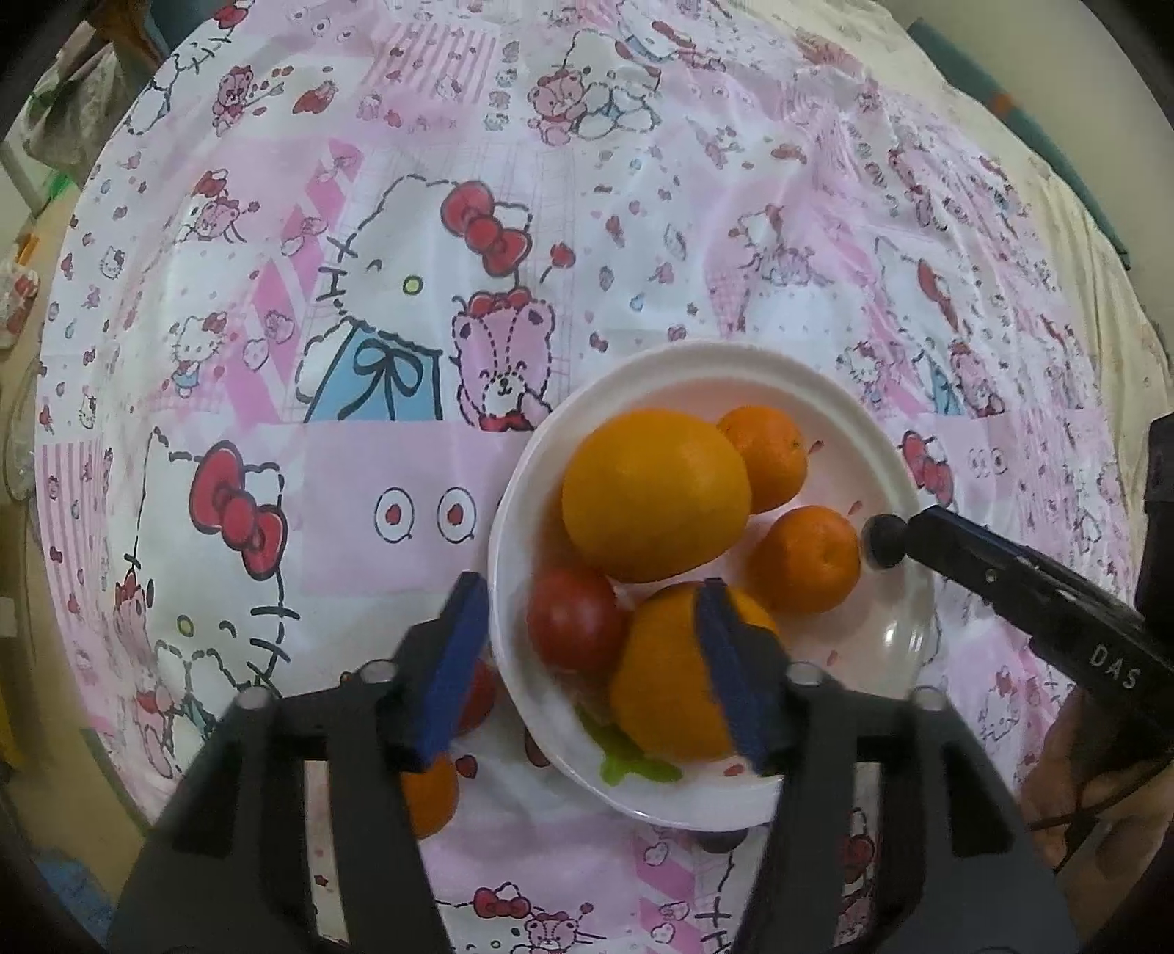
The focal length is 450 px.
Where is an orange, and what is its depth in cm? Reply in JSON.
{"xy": [654, 488], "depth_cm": 12.7}
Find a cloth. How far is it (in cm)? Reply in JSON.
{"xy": [360, 236], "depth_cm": 16.4}
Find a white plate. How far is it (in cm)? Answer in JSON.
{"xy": [858, 475], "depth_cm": 19.1}
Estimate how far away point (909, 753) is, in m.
0.051
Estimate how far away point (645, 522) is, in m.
0.128
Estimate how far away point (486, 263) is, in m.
0.175
